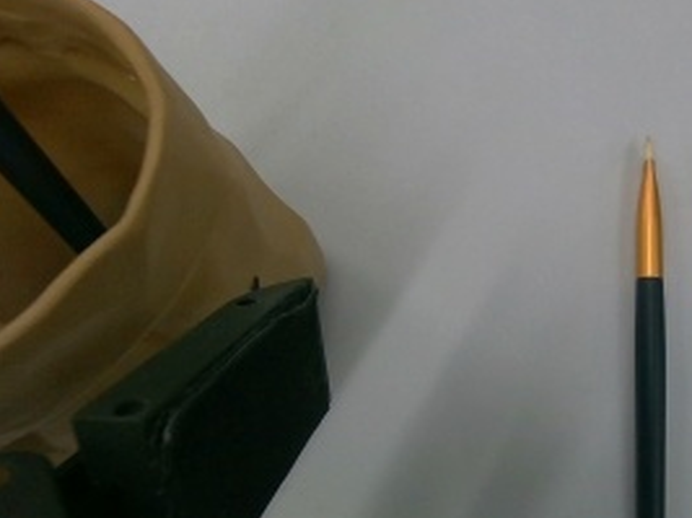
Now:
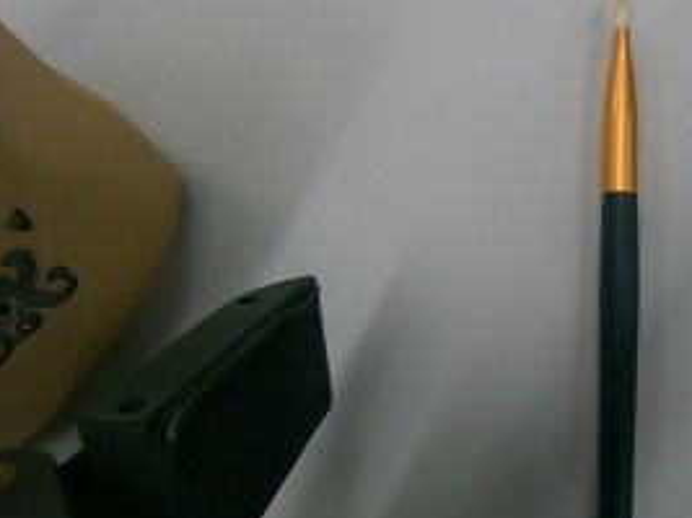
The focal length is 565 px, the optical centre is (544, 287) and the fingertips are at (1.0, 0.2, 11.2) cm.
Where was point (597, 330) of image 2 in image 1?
[633, 381]
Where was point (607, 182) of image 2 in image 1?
[640, 270]
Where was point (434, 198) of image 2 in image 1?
[505, 281]
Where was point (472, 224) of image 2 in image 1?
[534, 300]
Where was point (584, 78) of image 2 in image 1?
[621, 195]
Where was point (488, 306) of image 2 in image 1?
[543, 363]
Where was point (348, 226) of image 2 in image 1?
[441, 300]
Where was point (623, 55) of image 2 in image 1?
[650, 179]
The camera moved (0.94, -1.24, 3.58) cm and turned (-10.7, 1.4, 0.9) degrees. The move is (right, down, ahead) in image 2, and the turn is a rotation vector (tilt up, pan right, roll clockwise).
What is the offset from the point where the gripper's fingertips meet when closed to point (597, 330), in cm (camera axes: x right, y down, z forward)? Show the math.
Match in image 1: (633, 381)
Lens distortion: small
Corrected for the turn = (633, 381) rotated by (10.7, -1.4, -0.9) degrees = (618, 273)
Disparity in y = 273 - 330 = -57 px
Pixels from centre = 273 - 287 = -14 px
Depth = (focal length * move down - pixels from centre * move ahead) / disparity = (565 * (-1.24) - (-14) * 3.58) / (-57) = (-700.6 - (-50.12)) / (-57) = -650.48 / (-57) = 11.4 cm
Right of the camera = (x - centre x) * depth / focal length = (597 - 544) * 11.4 / 565 = 1.1 cm
Down from the camera = (y - centre y) * depth / focal length = (330 - 287) * 11.4 / 565 = 0.9 cm
Offset = (right, down, depth) - fingertips = (1.1, 0.9, 11.4) - (1.0, 0.2, 11.2) = (0.1, 0.7, 0.2) cm
Between the fingers? yes
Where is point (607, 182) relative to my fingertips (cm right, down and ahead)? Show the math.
Match in image 1: (640, 270)
Lens distortion: small
Corrected for the turn = (640, 270) rotated by (10.7, -1.4, -0.9) degrees = (627, 161)
Disparity in y = 161 - 182 = -21 px
Pixels from centre = 161 - 287 = -126 px
Depth = (focal length * move down - pixels from centre * move ahead) / disparity = (565 * (-1.24) - (-126) * 3.58) / (-21) = (-700.6 - (-451.08)) / (-21) = -249.52 / (-21) = 11.9 cm
Right of the camera = (x - centre x) * depth / focal length = (607 - 544) * 11.9 / 565 = 1.3 cm
Down from the camera = (y - centre y) * depth / focal length = (182 - 287) * 11.9 / 565 = -2.2 cm
Offset = (right, down, depth) - fingertips = (1.3, -2.2, 11.9) - (1.0, 0.2, 11.2) = (0.3, -2.4, 0.7) cm
Between the fingers? no
